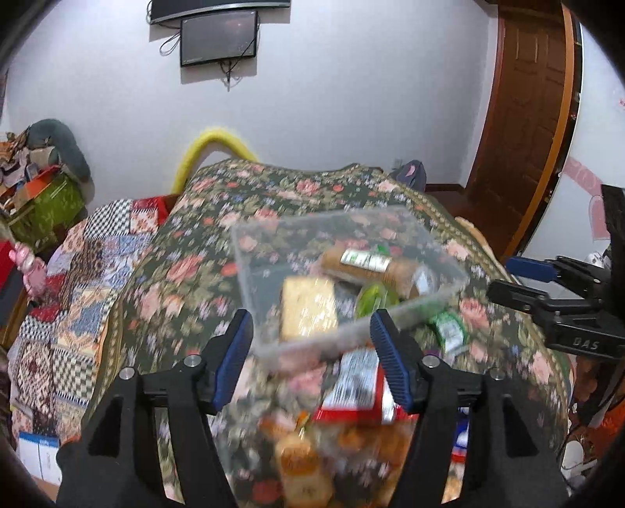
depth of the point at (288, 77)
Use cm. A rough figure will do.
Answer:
~107 cm
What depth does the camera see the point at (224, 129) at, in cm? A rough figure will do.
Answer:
~116 cm
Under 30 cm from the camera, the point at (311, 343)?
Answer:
yes
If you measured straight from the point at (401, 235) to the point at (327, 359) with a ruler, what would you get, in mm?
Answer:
~219 mm
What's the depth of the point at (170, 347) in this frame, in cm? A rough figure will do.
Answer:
~22 cm
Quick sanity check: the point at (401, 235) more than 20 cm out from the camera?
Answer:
yes
